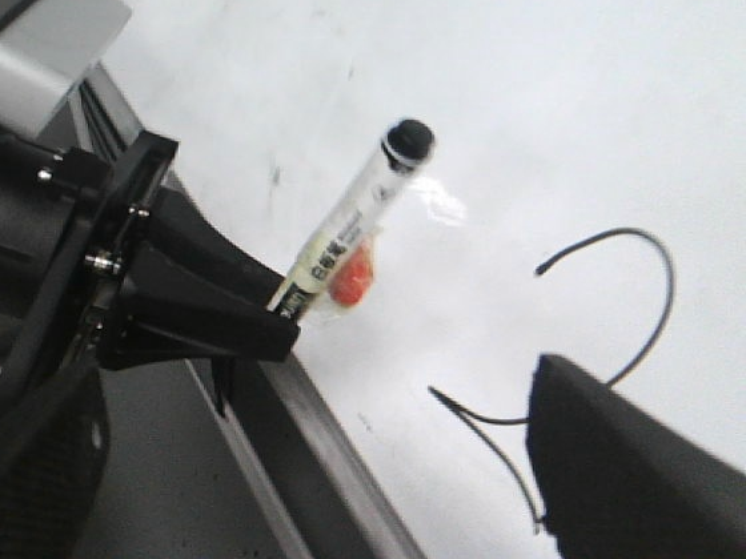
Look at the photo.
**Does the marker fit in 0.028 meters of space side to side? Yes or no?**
Yes

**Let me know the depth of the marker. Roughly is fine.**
0.20 meters

